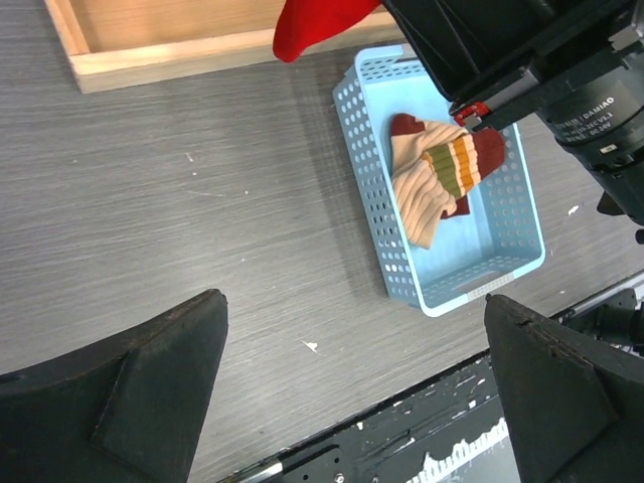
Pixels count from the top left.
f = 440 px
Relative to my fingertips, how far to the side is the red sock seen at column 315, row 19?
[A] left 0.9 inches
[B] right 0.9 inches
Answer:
[A] left 0.9 inches
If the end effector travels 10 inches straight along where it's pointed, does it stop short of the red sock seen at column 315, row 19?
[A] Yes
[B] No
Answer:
[B] No
